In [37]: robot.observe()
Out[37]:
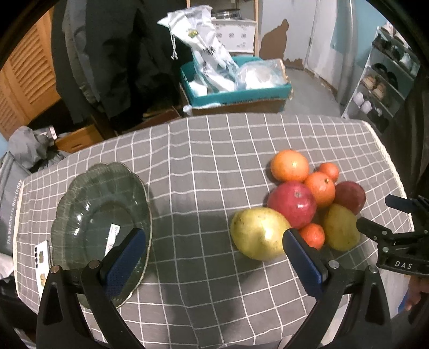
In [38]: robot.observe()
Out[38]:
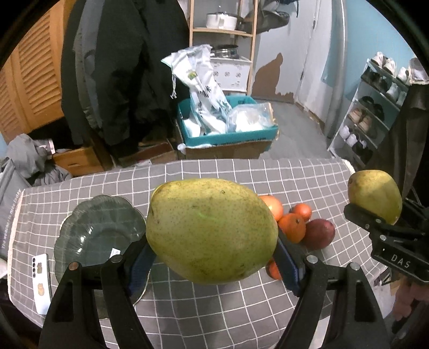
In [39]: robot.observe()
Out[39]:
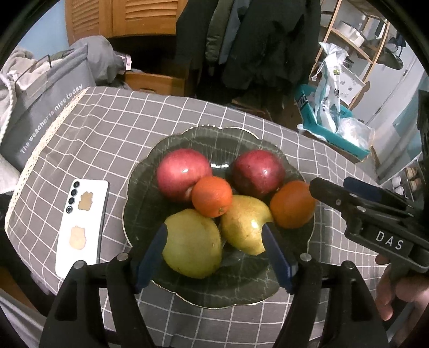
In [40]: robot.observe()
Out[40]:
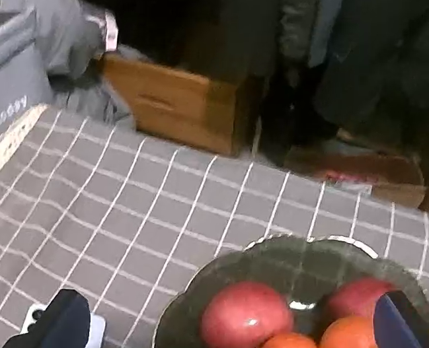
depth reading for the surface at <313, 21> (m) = 0.55
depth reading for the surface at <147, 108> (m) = 0.93
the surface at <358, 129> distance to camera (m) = 0.89
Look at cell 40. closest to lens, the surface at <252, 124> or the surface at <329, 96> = surface at <329, 96>
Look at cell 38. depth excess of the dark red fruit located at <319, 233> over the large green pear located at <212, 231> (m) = 0.19
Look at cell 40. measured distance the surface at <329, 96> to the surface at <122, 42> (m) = 0.57
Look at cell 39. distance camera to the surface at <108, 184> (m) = 0.21
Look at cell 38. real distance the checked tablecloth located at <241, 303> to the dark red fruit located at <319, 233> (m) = 0.20
